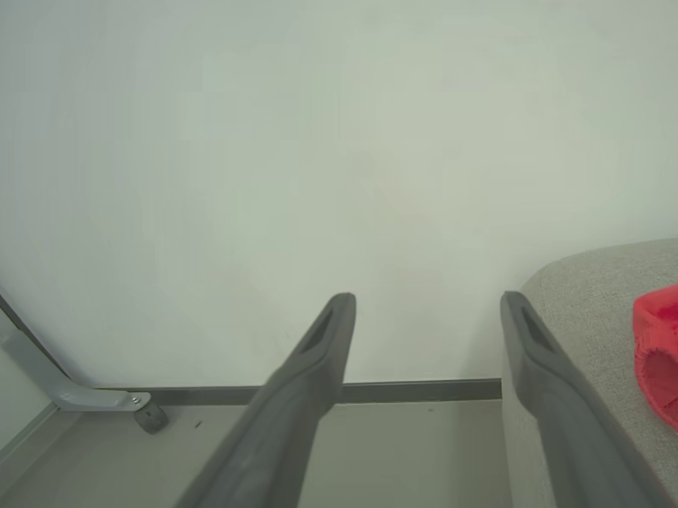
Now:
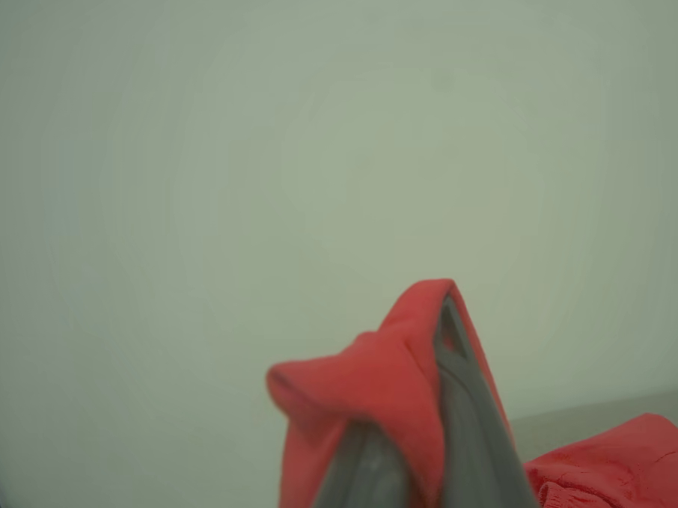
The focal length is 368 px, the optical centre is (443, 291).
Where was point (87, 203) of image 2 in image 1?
out of view
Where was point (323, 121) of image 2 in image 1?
out of view
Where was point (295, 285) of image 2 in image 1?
[303, 33]
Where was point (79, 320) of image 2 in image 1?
[42, 111]
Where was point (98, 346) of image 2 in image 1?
[73, 147]
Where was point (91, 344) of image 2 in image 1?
[64, 144]
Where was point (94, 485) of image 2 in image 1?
[120, 316]
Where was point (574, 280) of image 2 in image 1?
out of view
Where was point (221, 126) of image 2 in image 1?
out of view
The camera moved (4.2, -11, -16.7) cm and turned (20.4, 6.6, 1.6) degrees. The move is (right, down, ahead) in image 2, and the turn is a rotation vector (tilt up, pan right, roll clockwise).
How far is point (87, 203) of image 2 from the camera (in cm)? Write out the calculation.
In image 1: out of view, so can't triangulate
Depth by eye ≈ 55.7 cm
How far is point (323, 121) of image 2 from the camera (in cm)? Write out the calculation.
In image 1: out of view, so can't triangulate
Depth by eye ≈ 53.5 cm
